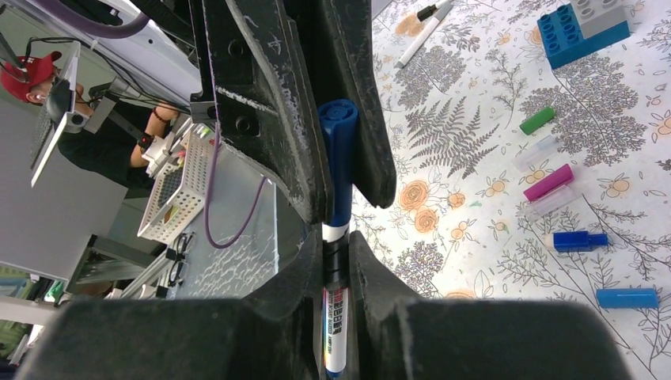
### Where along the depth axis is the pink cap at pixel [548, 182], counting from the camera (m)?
0.291

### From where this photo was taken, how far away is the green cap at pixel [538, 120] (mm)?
329

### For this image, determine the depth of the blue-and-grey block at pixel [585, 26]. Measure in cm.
30.9

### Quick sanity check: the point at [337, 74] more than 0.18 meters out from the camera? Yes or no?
no

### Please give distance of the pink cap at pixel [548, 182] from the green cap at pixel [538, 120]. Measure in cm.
7.3

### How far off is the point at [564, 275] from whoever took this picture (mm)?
259

